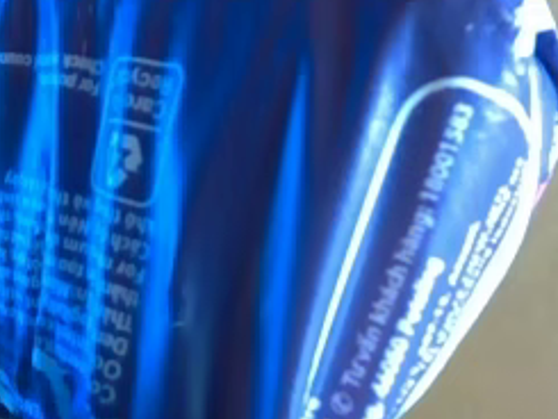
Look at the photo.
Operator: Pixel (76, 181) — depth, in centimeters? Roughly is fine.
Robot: The camera is 7 cm from pixel (76, 181).
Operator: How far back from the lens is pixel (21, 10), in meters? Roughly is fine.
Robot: Estimated at 0.07 m.
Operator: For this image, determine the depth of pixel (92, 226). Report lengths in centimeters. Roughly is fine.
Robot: About 7 cm from the camera.
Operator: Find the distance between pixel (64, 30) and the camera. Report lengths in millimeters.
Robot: The depth is 66 mm.
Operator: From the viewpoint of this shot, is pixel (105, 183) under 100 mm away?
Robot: Yes.
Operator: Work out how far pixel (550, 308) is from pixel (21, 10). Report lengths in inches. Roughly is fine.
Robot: 16 in
